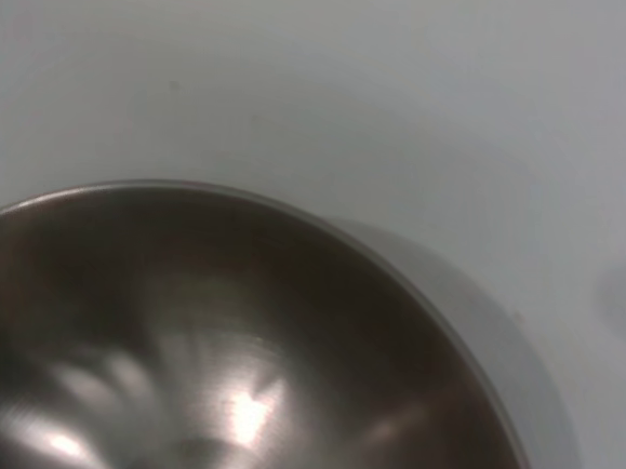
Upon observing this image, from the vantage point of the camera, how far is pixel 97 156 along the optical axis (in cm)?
29.8

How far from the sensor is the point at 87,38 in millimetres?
321

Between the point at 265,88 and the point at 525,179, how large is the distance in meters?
0.123

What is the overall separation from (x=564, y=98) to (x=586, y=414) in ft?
0.440

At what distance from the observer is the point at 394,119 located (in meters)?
0.291

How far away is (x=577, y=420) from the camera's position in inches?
9.46

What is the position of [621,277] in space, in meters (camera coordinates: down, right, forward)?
(0.017, 0.122, 0.258)

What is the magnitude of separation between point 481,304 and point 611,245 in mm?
58

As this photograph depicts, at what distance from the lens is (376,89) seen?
29.7 centimetres

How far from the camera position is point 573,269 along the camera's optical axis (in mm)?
260

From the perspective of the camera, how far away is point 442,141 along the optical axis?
0.935ft

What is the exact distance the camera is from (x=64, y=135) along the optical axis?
303mm

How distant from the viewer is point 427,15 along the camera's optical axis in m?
0.308

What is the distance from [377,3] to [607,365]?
19.0 centimetres

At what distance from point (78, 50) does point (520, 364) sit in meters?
0.246

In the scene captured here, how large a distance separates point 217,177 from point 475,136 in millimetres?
114

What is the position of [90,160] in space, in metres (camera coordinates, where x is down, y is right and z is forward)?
(-0.033, -0.100, 0.298)

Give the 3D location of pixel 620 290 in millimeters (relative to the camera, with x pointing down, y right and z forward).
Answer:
(22, 120, 256)
